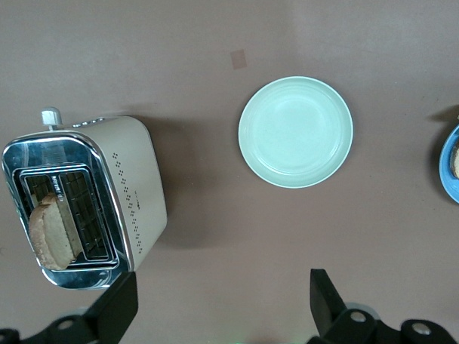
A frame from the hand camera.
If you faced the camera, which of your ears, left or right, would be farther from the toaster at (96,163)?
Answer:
Left
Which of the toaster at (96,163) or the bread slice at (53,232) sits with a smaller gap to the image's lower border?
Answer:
The bread slice
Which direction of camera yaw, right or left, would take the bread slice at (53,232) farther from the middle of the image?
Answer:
Right
